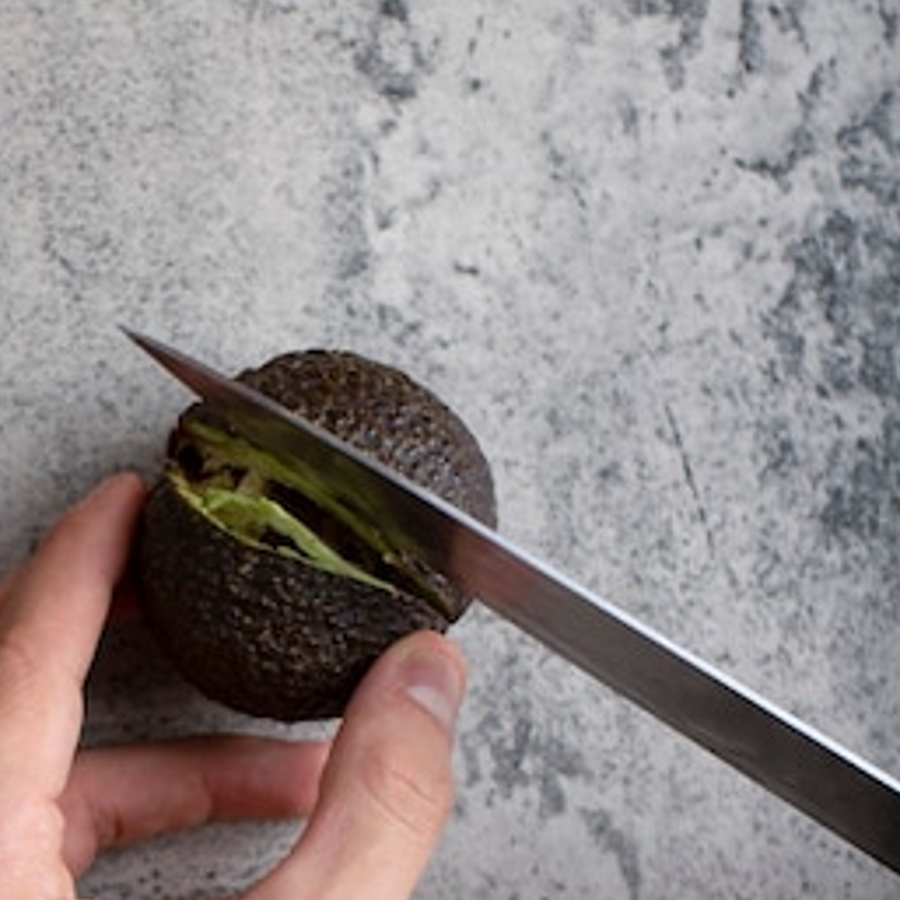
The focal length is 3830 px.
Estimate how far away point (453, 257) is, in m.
0.76
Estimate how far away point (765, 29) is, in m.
0.77
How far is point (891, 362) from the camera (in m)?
0.77
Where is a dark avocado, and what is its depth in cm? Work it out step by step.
Location: (295, 551)
Edge pixels: (197, 688), (411, 379)
Size in the image = √((411 - 197)² + (688 - 379)²) = 376 px
Actual size ≈ 6.5 cm
Distance = focal length · actual size / size in the image = 3830 · 6.5 / 376 = 66.2 cm
